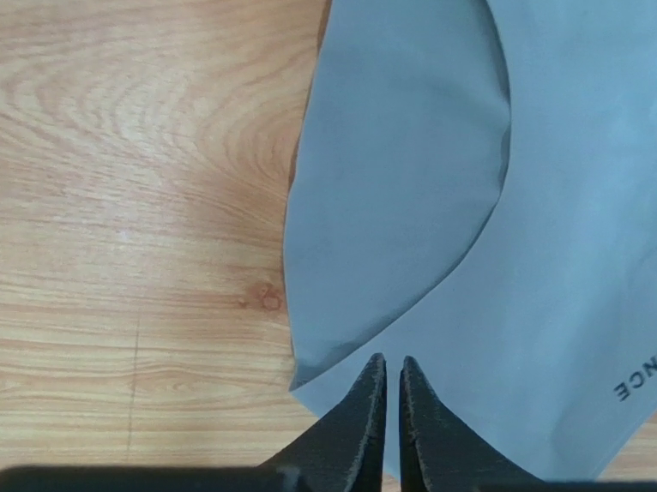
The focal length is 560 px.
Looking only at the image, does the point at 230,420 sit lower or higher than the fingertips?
lower

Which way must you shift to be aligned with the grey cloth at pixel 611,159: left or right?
right

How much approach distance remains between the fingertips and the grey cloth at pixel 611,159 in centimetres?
approx. 8.4 centimeters

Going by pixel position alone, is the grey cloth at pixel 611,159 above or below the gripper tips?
above

